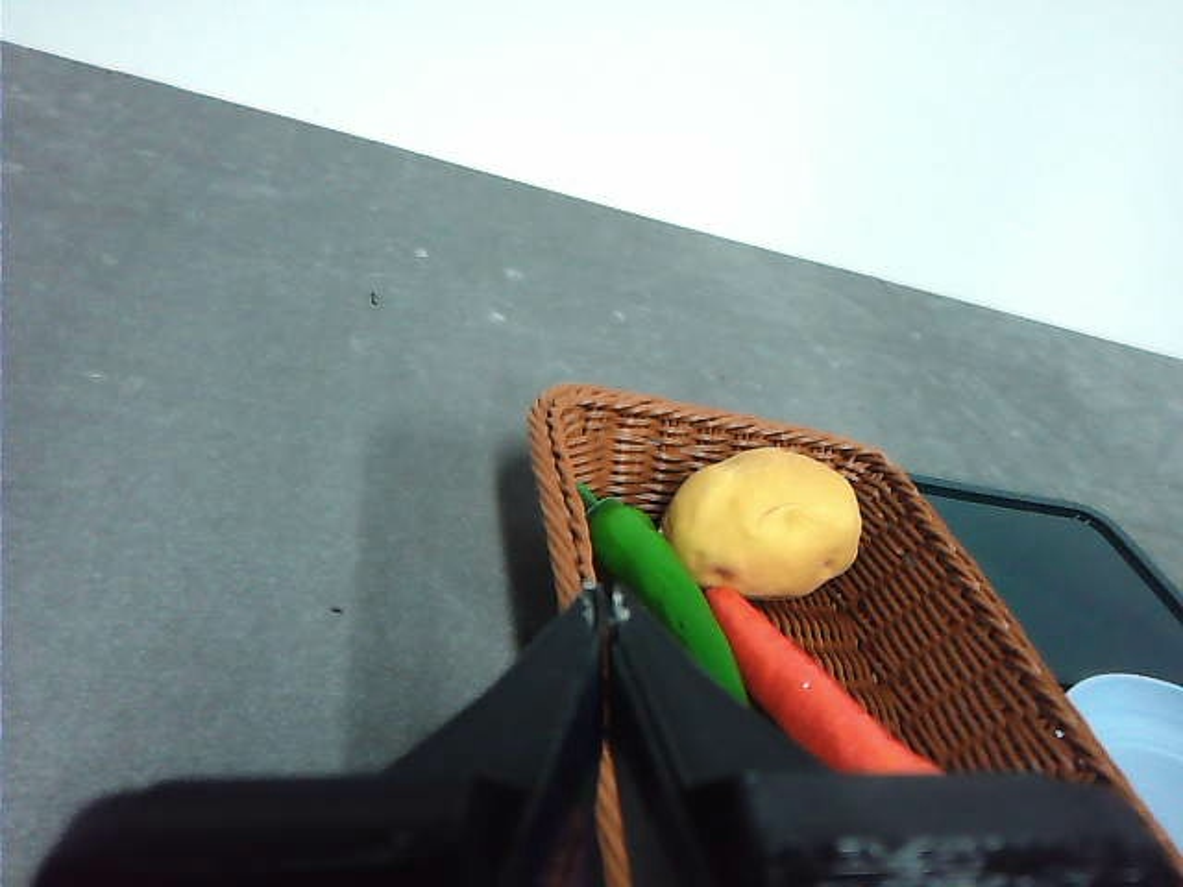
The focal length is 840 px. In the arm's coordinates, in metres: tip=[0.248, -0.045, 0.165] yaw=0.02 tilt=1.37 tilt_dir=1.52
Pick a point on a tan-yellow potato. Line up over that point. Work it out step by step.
Tan-yellow potato: pixel (762, 523)
Where the gripper would land: below the image
Error right in the image ≈ 0.098 m
Error up in the image ≈ 0.170 m
Image right, in the arm's axes = (cos(yaw), sin(yaw)) = (cos(0.02), sin(0.02)) = (1.000, 0.020)
Image up, in the arm's axes = (-sin(yaw), cos(yaw)) = (-0.020, 1.000)
Move = error right × image right + error up × image up = 0.098 × (1.000, 0.020) + 0.170 × (-0.020, 1.000) = (0.095, 0.172) m
New position = tip + move = (0.248, -0.045) + (0.095, 0.172) = (0.343, 0.127) m
Length of the move = √(0.095² + 0.172²) = 0.196 m
Lined up already (within 0.02 m)? 0.196 ≥ 0.02, so no
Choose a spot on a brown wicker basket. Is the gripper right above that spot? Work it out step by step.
Brown wicker basket: pixel (925, 631)
Where the gripper would land: below the image
Error right in the image ≈ 0.185 m
Error up in the image ≈ 0.164 m
Image right, in the arm's axes = (cos(yaw), sin(yaw)) = (cos(0.02), sin(0.02)) = (1.000, 0.020)
Image up, in the arm's axes = (-sin(yaw), cos(yaw)) = (-0.020, 1.000)
Move = error right × image right + error up × image up = 0.185 × (1.000, 0.020) + 0.164 × (-0.020, 1.000) = (0.182, 0.168) m
New position = tip + move = (0.248, -0.045) + (0.182, 0.168) = (0.430, 0.123) m
Length of the move = √(0.182² + 0.168²) = 0.248 m
Lined up (within 0.02 m)? 0.248 ≥ 0.02, so no
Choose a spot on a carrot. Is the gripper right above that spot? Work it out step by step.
Carrot: pixel (814, 699)
Where the gripper would land: below the image
Error right in the image ≈ 0.117 m
Error up in the image ≈ 0.106 m
Image right, in the arm's axes = (cos(yaw), sin(yaw)) = (cos(0.02), sin(0.02)) = (1.000, 0.020)
Image up, in the arm's axes = (-sin(yaw), cos(yaw)) = (-0.020, 1.000)
Move = error right × image right + error up × image up = 0.117 × (1.000, 0.020) + 0.106 × (-0.020, 1.000) = (0.115, 0.108) m
New position = tip + move = (0.248, -0.045) + (0.115, 0.108) = (0.363, 0.063) m
Length of the move = √(0.115² + 0.108²) = 0.158 m
Lined up (within 0.02 m)? 0.158 ≥ 0.02, so no
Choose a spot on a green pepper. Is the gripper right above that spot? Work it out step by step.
Green pepper: pixel (664, 583)
Where the gripper would land: below the image
Error right in the image ≈ 0.062 m
Error up in the image ≈ 0.145 m
Image right, in the arm's axes = (cos(yaw), sin(yaw)) = (cos(0.02), sin(0.02)) = (1.000, 0.020)
Image up, in the arm's axes = (-sin(yaw), cos(yaw)) = (-0.020, 1.000)
Move = error right × image right + error up × image up = 0.062 × (1.000, 0.020) + 0.145 × (-0.020, 1.000) = (0.059, 0.146) m
New position = tip + move = (0.248, -0.045) + (0.059, 0.146) = (0.307, 0.101) m
Length of the move = √(0.059² + 0.146²) = 0.157 m
Lined up (within 0.02 m)? 0.157 ≥ 0.02, so no
